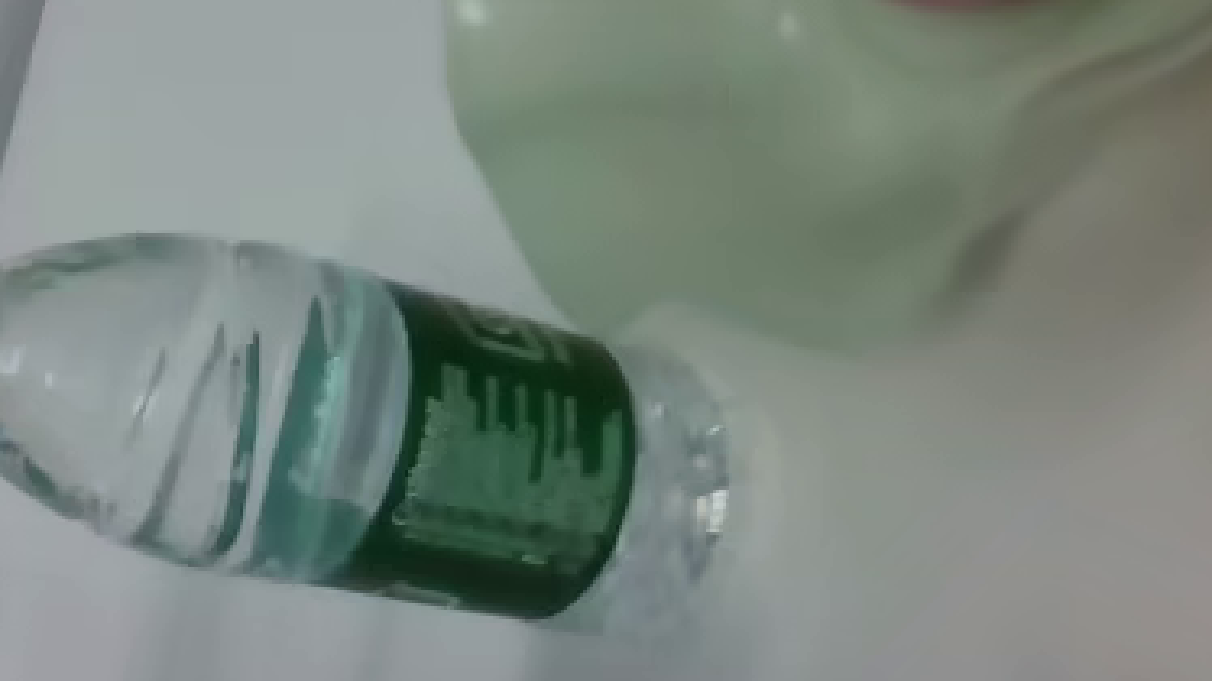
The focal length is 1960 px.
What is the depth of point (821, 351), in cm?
38.1
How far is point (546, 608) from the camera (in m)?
0.379
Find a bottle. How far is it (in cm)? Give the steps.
Pixel: (351, 436)
Endpoints: (234, 572), (284, 252)
Size in pixels = sqrt((284 - 234)^2 + (572 - 252)^2) = 324 px
Actual size ≈ 5.7 cm
Depth = focal length * actual size / size in pixels = 1960 * 5.7 / 324 = 34.5 cm
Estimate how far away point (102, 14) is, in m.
0.743
